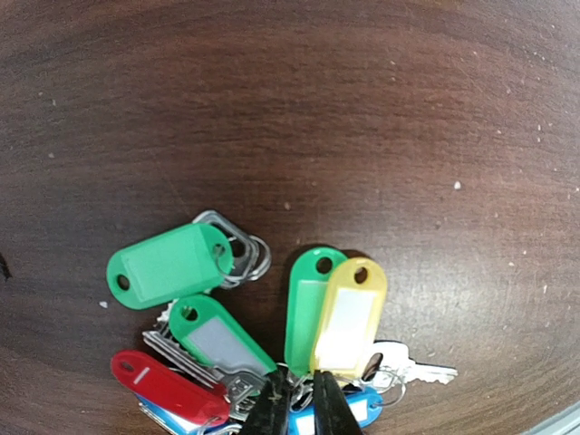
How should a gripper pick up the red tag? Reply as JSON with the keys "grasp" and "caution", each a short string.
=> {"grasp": "Pinch the tag gently across its narrow sides", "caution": "Lift slowly, as it may be tangled with the items around it"}
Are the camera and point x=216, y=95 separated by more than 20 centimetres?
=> No
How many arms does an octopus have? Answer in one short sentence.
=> An octopus has eight arms.
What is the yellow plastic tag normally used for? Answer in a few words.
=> Labelling a key
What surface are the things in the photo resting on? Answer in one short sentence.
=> They are resting on a dark brown surface with a wood-grain look.
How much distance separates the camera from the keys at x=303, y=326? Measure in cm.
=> 10.1 centimetres
